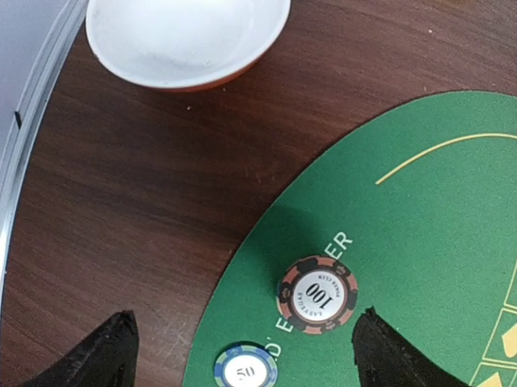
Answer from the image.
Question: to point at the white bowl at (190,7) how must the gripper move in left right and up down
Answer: Left: 1.6 inches / up: 4.2 inches.

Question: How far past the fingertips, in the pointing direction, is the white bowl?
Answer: 6.5 inches.

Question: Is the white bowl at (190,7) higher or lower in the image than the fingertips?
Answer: Higher.

